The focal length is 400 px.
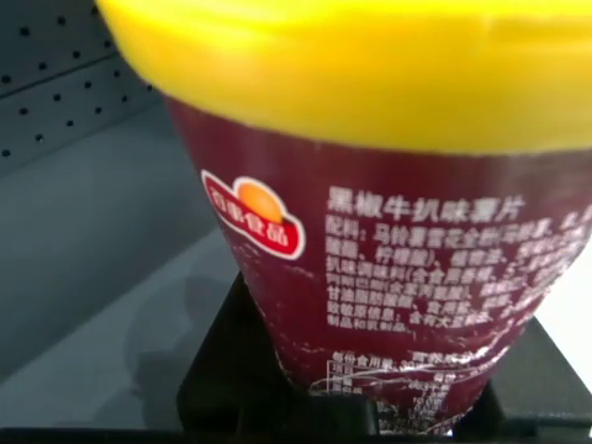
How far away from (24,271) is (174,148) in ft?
0.472

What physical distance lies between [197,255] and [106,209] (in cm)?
8.0

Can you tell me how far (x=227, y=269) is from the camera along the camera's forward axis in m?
0.283

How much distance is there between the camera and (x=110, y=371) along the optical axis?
23.5 centimetres

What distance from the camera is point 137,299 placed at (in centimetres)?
26.5

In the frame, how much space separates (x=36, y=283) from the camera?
0.268 meters

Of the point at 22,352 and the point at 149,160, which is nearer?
the point at 22,352

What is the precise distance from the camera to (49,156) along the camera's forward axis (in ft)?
1.113

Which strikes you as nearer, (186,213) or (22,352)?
(22,352)

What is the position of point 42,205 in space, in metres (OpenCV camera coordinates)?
(-0.181, -0.012, 0.308)

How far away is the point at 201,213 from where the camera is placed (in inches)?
12.31

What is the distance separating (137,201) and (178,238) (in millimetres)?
48

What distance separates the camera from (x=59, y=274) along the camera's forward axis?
27.3 cm

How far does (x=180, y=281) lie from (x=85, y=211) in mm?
95

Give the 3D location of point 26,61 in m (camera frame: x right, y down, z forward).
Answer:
(-0.185, -0.111, 0.297)

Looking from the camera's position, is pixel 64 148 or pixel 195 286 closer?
pixel 195 286

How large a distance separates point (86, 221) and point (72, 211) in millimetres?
15

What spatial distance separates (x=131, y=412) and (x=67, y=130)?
0.232 meters

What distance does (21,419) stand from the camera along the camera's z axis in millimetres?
216

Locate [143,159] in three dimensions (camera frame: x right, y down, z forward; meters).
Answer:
(-0.123, -0.051, 0.345)

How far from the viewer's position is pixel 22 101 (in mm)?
308
